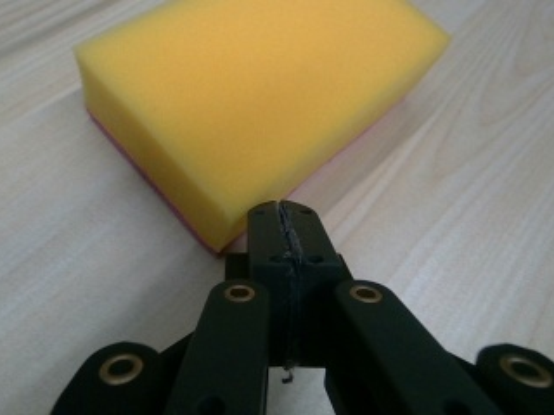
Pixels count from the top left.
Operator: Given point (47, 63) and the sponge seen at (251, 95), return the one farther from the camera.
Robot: Point (47, 63).
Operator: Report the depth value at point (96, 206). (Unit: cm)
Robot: Approx. 11.6 cm.
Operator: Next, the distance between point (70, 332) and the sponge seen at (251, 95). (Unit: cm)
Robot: Approx. 8.2 cm.
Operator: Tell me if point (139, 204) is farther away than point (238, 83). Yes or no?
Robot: Yes.
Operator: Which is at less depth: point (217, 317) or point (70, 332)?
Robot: Point (217, 317).
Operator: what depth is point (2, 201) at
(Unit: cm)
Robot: Approx. 11.0 cm.
